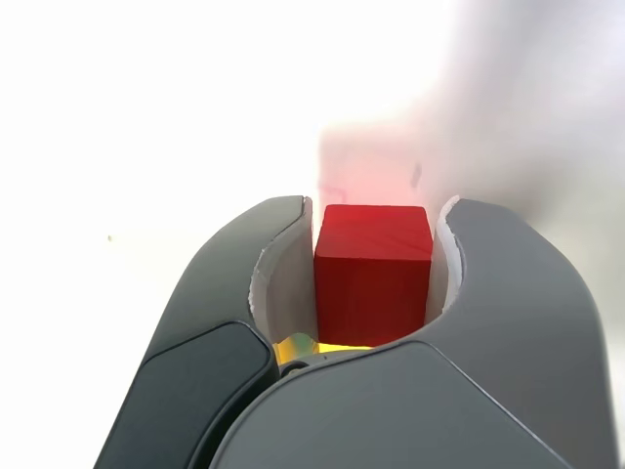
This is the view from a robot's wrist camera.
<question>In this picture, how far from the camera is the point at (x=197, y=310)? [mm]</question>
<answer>77</answer>
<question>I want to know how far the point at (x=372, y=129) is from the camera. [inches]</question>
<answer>6.5</answer>
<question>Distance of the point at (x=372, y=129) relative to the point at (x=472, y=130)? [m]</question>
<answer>0.041</answer>
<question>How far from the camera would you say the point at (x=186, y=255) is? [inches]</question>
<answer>8.6</answer>
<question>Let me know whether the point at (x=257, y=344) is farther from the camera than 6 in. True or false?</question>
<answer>false</answer>
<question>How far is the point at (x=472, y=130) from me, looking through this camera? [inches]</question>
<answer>6.2</answer>
